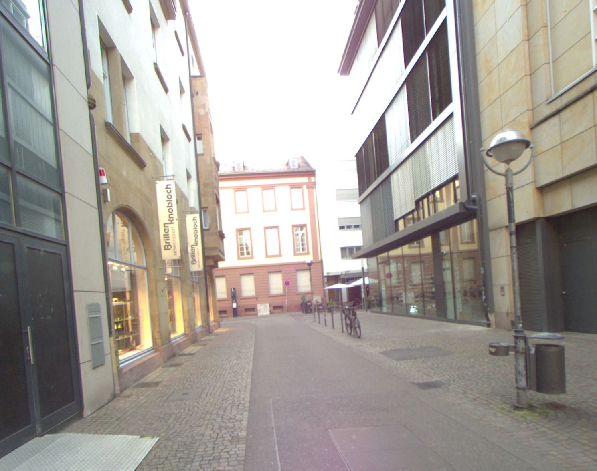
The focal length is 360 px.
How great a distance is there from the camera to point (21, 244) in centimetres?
418

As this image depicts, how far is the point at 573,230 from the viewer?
9386 mm

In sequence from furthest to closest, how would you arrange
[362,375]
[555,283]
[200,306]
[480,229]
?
[200,306] → [480,229] → [555,283] → [362,375]

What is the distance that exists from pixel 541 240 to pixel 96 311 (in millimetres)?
10497

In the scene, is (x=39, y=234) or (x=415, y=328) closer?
(x=39, y=234)

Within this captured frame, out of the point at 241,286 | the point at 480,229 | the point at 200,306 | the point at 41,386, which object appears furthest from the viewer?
the point at 241,286

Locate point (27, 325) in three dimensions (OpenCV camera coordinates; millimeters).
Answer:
(-3089, 1022, 4000)

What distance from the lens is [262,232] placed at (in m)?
35.9

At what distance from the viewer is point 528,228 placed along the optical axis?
34.7 ft

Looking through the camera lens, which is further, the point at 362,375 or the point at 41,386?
the point at 362,375

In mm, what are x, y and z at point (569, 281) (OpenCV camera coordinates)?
(6992, 1223, 9438)

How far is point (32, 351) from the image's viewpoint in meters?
4.00

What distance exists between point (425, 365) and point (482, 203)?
627cm

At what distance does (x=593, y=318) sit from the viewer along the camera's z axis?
28.4 ft

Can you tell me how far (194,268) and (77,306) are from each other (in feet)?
28.9

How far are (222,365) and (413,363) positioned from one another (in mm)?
4762

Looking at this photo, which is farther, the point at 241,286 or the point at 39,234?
the point at 241,286

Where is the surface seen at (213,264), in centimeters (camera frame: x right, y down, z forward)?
(-439, 153, 1872)

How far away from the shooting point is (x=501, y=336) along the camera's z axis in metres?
10.5

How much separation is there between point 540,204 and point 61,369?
1104cm

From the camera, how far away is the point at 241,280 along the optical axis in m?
34.9

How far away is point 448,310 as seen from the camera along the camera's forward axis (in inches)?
566

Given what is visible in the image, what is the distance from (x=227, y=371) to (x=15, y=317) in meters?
5.26
